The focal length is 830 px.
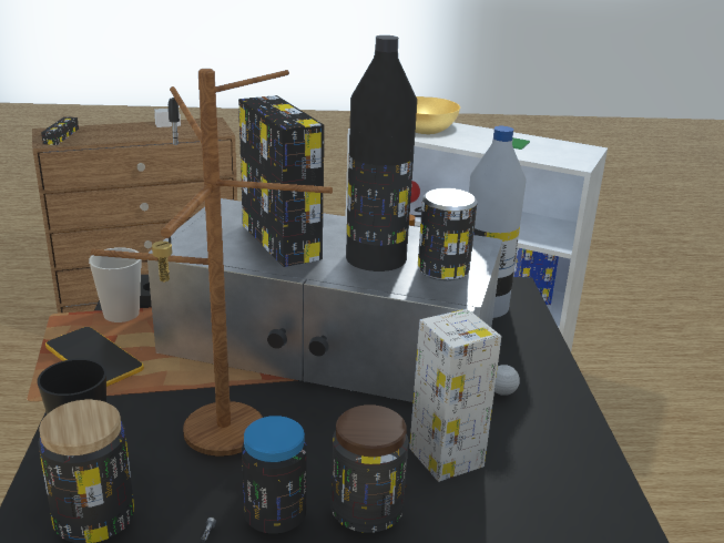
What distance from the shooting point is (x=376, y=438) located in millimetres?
882

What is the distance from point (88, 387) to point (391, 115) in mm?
510

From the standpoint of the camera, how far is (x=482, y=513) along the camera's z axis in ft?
3.147

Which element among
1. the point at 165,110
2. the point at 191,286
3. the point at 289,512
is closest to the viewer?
the point at 289,512

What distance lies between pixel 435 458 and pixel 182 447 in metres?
0.320

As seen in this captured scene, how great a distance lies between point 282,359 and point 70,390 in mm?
291

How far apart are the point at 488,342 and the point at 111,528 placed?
462 mm

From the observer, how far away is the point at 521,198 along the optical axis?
130.1 cm

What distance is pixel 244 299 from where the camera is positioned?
1.151m

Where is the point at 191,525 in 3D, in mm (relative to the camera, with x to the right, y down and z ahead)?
(-192, 286, 926)

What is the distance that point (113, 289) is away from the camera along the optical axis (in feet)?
4.210

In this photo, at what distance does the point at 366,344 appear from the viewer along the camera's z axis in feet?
3.696

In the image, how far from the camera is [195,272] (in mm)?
1154

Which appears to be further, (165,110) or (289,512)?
(165,110)

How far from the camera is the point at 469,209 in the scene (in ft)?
3.590

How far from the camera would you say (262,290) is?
1136 millimetres

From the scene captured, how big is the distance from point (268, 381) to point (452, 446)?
31.5 cm

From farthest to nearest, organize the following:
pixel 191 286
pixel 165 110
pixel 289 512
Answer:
pixel 165 110 → pixel 191 286 → pixel 289 512

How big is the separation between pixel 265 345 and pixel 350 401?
14.6 cm

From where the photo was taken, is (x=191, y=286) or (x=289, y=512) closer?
(x=289, y=512)

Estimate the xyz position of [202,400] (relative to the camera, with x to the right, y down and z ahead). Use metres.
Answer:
(-0.220, 0.178, 1.140)

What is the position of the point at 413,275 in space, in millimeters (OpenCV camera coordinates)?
(71, 5, 1148)
